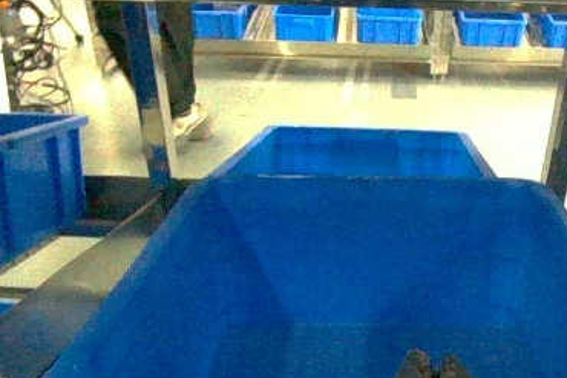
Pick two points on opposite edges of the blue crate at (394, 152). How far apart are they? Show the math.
Real size: about 33.3 cm
Edge pixels: (241, 151), (479, 153)
Size in the image = sqrt((479 - 241)^2 + (153 - 151)^2) = 238 px
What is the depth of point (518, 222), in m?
0.59
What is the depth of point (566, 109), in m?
0.96
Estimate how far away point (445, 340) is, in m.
0.62
